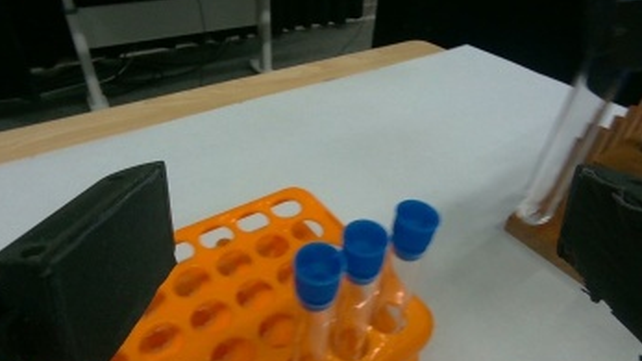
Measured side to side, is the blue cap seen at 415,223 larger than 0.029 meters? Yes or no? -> no
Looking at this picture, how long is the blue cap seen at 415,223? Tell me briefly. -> Maybe 0.021 meters.
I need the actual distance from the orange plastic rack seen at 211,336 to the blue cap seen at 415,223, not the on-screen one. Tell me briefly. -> Looks like 0.104 meters.
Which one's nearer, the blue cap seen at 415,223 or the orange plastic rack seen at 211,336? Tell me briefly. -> That's the blue cap.
